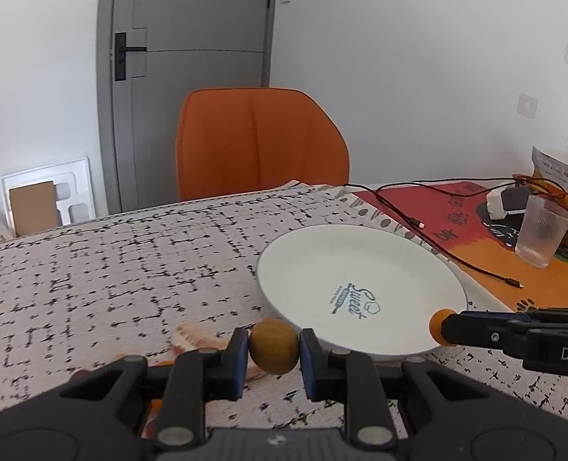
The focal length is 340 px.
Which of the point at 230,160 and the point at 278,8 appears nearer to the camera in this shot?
the point at 230,160

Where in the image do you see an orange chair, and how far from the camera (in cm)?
(261, 143), 85.8 cm

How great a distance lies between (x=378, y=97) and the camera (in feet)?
3.695

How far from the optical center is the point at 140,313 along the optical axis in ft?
0.944

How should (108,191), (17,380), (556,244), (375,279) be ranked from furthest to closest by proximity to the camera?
1. (108,191)
2. (556,244)
3. (375,279)
4. (17,380)

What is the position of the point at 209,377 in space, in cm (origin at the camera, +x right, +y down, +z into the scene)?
(-2.2, 4.2, 9.0)

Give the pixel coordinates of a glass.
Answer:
(542, 237)

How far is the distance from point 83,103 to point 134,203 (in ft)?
1.933

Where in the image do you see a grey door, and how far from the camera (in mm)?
(193, 43), 1444 mm

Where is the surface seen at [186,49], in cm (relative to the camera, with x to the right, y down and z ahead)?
(-46.5, -89.5, 144.3)

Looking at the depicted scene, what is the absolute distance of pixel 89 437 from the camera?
49 mm

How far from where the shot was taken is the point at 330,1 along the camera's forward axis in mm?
1192

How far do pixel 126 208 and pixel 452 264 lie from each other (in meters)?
1.610

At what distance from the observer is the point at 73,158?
4.569ft

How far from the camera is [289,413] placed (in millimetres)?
217

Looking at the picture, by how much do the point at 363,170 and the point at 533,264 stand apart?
876 millimetres

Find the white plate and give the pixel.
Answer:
(398,266)

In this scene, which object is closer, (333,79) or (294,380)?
(294,380)

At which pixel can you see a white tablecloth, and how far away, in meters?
(97, 271), 0.340 meters

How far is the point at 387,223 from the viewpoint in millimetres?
487

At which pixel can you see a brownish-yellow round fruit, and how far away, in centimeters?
[273, 353], 12.8 centimeters

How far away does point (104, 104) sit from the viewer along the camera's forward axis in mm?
1357

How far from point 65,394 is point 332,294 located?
0.294 meters
